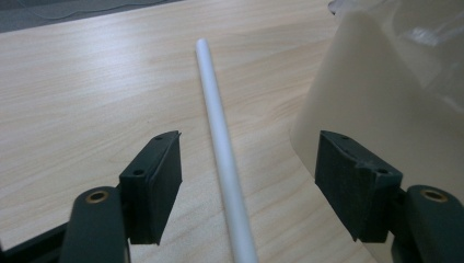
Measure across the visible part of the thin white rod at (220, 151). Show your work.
Physical span ≈ 1.2 cm
Opposite edges: (214, 153), (231, 150)
Span in pixels = √((231 - 214)² + (153 - 150)²) = 17 px
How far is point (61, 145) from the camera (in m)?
0.161
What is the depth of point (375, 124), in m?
0.107
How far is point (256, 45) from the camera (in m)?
0.244
